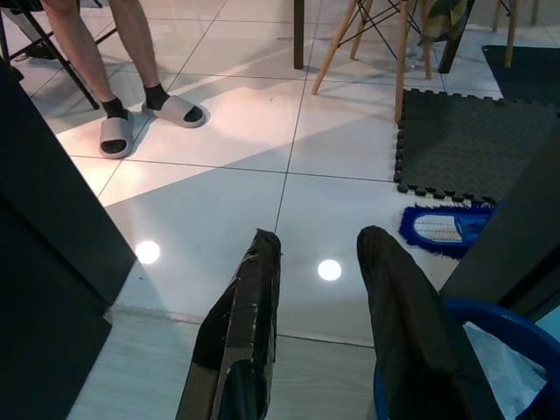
From the lens, the point at (426, 315) is about 0.069 m away.
The distance from the camera to the point at (154, 282) minus the distance to the point at (405, 290) comes out to 0.802 m.
The real-world distance between the point at (167, 381) and the point at (126, 212) is approximately 0.489 m.
The range from the camera to the point at (167, 381) is 0.734 m.
Straight-line distance, the point at (405, 290) to the point at (97, 81): 1.275 m.
